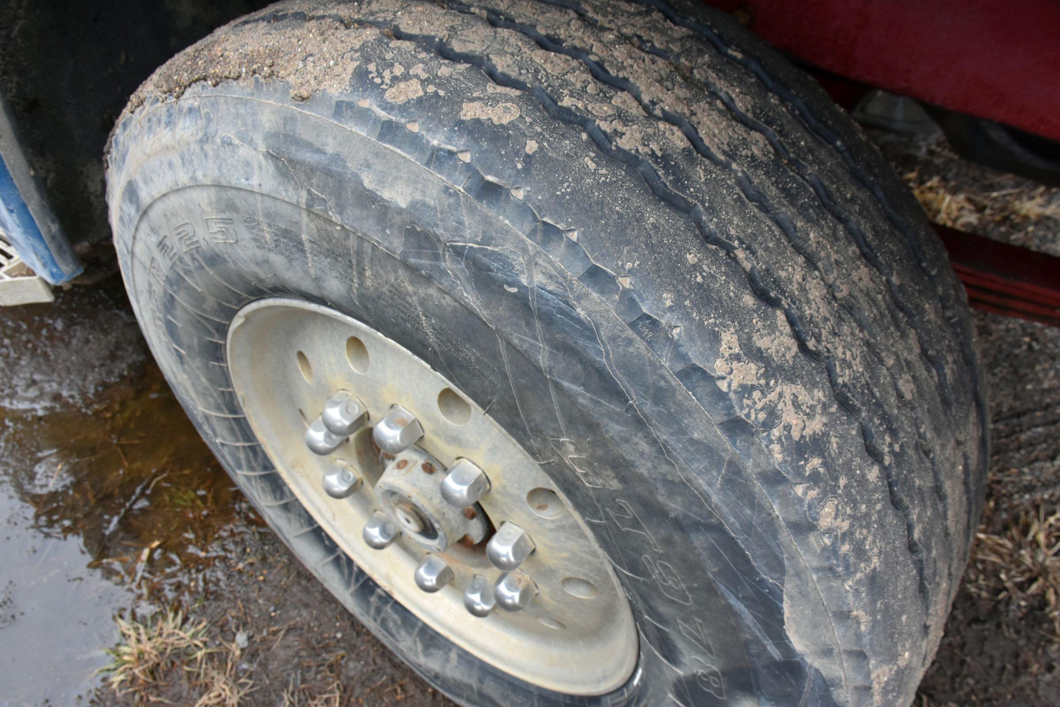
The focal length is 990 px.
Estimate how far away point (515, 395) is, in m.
0.872
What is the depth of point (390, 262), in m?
0.868
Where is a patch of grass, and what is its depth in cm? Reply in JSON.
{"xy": [153, 651], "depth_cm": 139.6}
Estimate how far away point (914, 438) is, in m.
0.935
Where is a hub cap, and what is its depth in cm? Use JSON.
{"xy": [432, 495], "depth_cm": 109.2}
